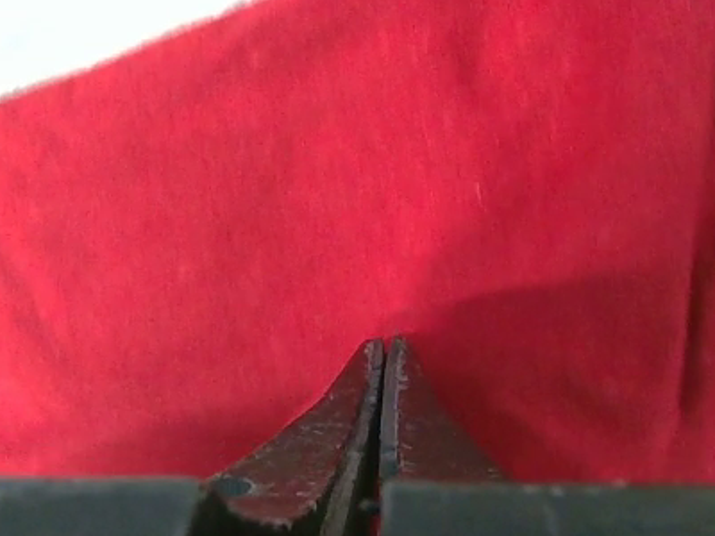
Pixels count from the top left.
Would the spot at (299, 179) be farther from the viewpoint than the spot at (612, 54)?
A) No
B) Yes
B

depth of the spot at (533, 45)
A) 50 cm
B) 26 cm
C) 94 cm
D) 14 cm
D

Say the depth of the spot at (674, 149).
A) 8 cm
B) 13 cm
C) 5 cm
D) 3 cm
B

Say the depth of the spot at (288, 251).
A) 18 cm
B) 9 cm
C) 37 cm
A

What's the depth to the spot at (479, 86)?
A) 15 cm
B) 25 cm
A

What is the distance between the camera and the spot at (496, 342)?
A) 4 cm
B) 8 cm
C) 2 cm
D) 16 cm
D

